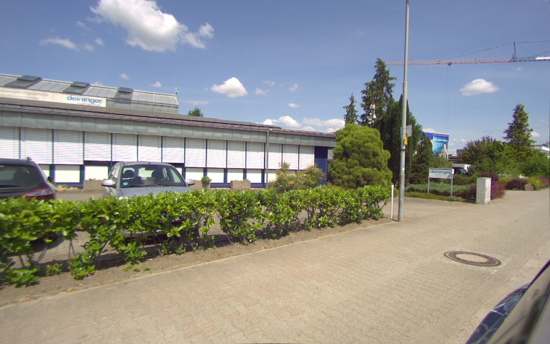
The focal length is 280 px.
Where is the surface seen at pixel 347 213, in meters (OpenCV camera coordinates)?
(1.95, 1.10, 7.33)

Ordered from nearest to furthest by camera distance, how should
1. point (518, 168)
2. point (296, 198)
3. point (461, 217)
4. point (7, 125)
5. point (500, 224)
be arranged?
point (296, 198)
point (500, 224)
point (461, 217)
point (7, 125)
point (518, 168)

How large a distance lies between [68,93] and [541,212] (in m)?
25.4

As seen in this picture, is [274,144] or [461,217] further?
[274,144]

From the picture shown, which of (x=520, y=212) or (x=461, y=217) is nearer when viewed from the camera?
(x=461, y=217)

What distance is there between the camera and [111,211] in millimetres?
3858

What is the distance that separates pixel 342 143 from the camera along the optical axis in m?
15.1

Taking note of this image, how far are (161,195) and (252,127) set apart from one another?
11.8 m

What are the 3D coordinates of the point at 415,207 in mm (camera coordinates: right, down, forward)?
(5362, 1373, 10592)

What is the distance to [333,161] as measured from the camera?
15192 millimetres

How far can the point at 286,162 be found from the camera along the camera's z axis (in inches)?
592

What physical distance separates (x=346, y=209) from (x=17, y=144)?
44.8 feet

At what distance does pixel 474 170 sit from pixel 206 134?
87.8 ft

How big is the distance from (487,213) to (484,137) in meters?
34.9

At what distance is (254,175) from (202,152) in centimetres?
328

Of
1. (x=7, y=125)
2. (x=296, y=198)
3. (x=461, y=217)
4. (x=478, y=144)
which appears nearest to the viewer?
(x=296, y=198)

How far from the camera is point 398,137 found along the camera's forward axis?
1639 centimetres

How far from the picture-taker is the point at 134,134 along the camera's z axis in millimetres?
13790

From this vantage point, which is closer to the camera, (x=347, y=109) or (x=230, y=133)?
(x=230, y=133)

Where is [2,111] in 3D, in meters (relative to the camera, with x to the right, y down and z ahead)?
(-10.90, -2.24, 11.51)

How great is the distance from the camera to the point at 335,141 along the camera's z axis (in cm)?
1810

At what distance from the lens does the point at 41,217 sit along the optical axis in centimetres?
337

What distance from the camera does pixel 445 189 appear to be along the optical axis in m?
14.4
